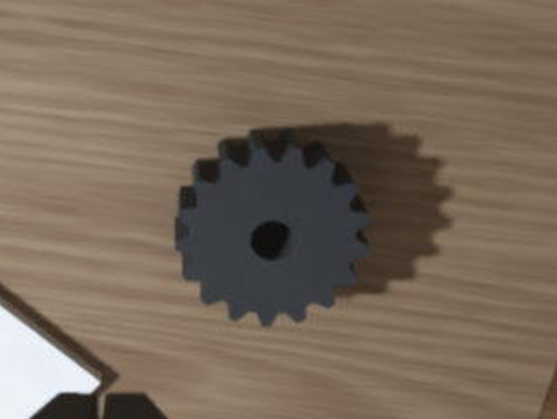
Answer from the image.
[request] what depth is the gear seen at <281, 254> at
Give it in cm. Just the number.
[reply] 21.5
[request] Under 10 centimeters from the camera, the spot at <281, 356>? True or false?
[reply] false
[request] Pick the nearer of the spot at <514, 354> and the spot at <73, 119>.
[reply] spot at <73, 119>
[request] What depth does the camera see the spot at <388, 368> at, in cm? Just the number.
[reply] 24.8
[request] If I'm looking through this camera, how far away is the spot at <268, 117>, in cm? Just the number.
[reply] 21.7
